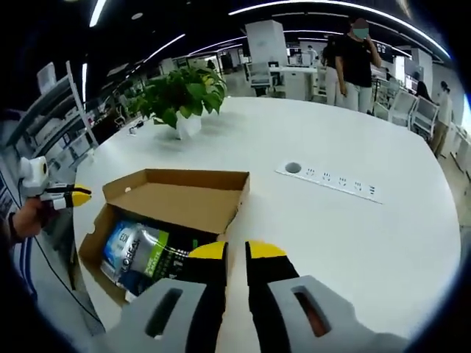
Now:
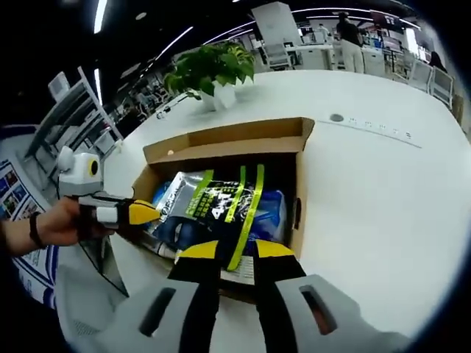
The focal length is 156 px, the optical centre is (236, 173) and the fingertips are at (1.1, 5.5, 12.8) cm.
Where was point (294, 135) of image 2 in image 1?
[237, 189]
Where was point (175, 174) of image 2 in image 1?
[129, 217]
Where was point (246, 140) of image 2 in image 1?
[194, 188]
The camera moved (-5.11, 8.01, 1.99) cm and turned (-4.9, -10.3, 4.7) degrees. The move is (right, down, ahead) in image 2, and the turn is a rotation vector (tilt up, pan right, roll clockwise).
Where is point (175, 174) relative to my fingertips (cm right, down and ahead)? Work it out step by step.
Match in image 1: (129, 217)
Lens distortion: too large to triangulate
Depth ≈ 27.4 cm
Right of the camera ≈ -11.3 cm
Down from the camera ≈ 0.2 cm
From the fingertips = (right, down, depth) - fingertips = (-11.3, 0.2, 27.4) - (1.1, 5.5, 12.8) = (-12.4, -5.3, 14.6) cm
Would the fingertips close on that exact spot? no
